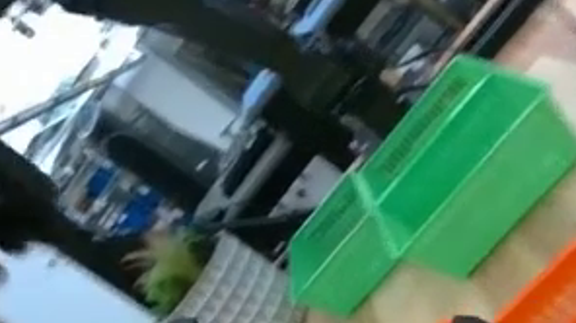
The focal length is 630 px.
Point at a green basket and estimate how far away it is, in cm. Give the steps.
Location: (341, 261)
Edge pixels: (301, 302), (375, 214)
Span in the image = √((375 - 301)² + (302 - 214)²) = 115 px
Physical span ≈ 11.3 cm
Distance from the camera = focal length · physical span / span in the image = 630 · 11.3 / 115 = 61.9 cm
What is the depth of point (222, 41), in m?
0.65
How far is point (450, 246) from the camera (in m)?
0.47
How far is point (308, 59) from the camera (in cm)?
68.5
